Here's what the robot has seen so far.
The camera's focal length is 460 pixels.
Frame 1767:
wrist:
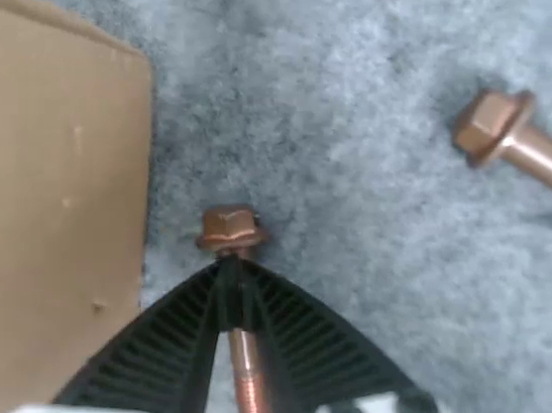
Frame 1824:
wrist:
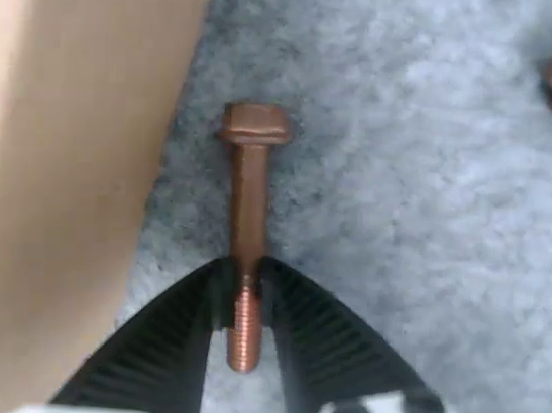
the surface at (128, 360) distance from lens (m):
0.086
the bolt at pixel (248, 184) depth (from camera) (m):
0.110
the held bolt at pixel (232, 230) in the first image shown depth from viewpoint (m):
0.114
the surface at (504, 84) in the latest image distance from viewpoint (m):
0.106
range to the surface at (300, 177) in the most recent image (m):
0.115
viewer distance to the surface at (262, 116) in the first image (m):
0.120
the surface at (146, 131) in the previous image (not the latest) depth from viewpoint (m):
0.122
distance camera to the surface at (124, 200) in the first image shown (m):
0.118
